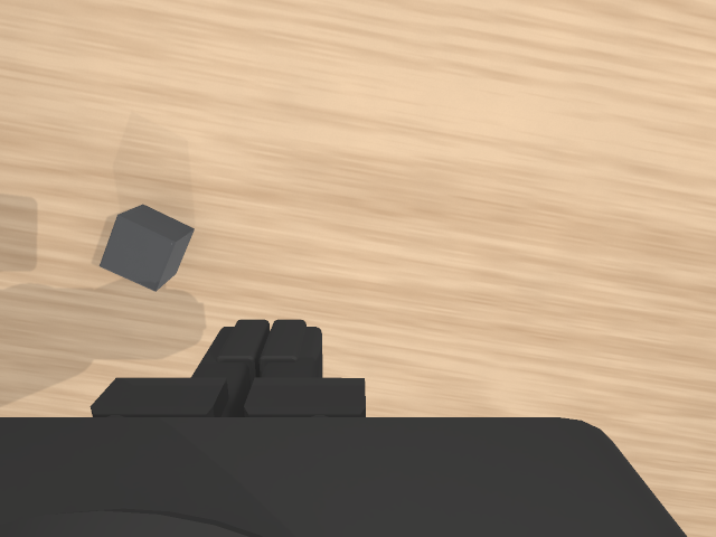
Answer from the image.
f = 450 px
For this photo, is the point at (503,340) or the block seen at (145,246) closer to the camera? the block seen at (145,246)
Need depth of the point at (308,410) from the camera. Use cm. 8.1 cm
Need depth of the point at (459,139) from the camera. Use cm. 25.0 cm
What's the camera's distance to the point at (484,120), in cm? 24.7 cm
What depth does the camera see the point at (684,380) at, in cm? 30.2 cm
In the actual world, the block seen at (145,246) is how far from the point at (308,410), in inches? 7.5 in
